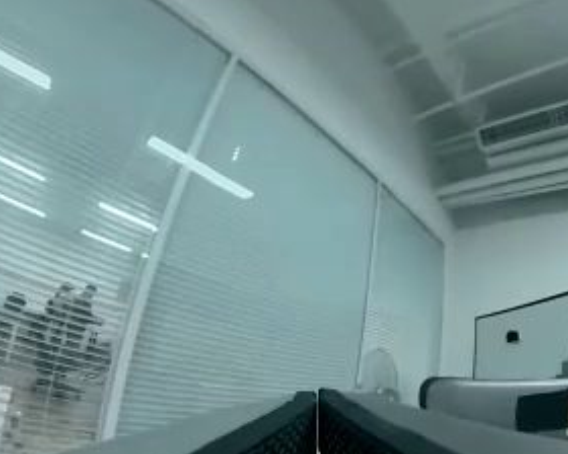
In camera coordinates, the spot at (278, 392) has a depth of 108 cm.
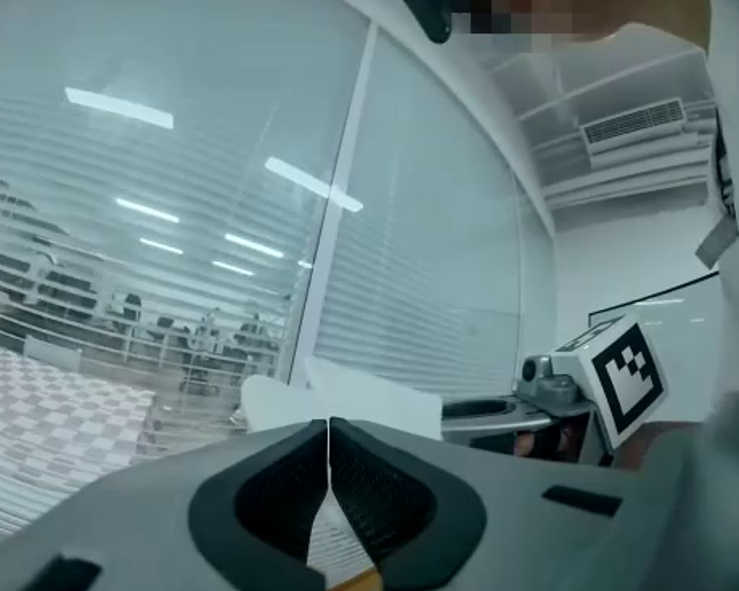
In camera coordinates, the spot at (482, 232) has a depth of 92 cm.
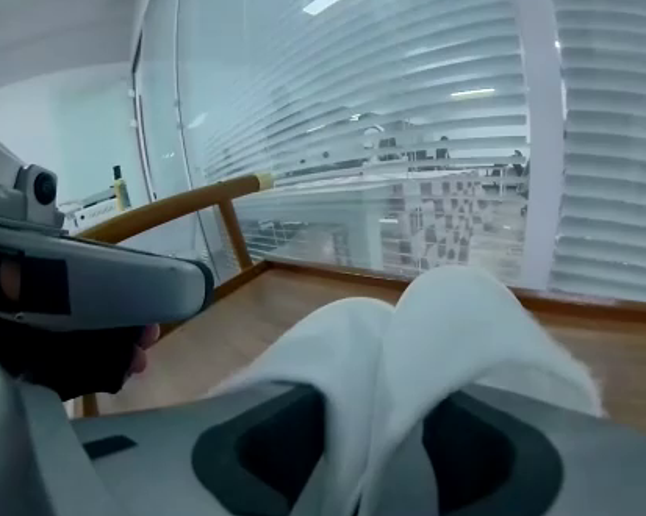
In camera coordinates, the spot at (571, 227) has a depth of 16 cm.
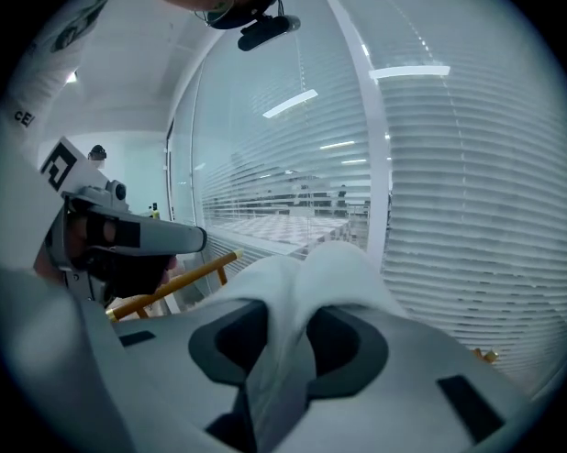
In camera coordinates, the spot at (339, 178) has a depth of 29 cm.
